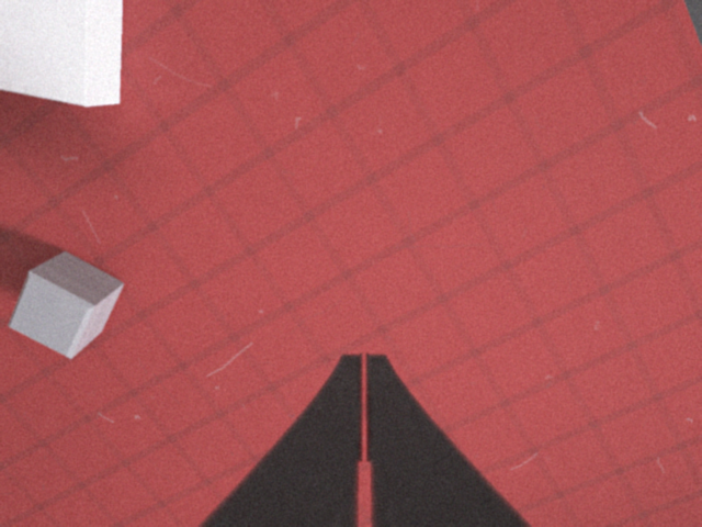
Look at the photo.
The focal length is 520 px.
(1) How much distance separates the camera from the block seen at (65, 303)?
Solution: roughly 6.6 in
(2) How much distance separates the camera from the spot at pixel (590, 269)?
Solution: roughly 7.0 in
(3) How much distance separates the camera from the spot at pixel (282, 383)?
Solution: roughly 7.9 in
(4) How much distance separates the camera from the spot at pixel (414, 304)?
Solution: roughly 7.3 in
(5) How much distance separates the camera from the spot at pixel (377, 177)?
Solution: roughly 6.8 in
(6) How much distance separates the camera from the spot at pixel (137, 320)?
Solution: roughly 7.7 in
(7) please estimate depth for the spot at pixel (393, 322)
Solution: roughly 7.4 in
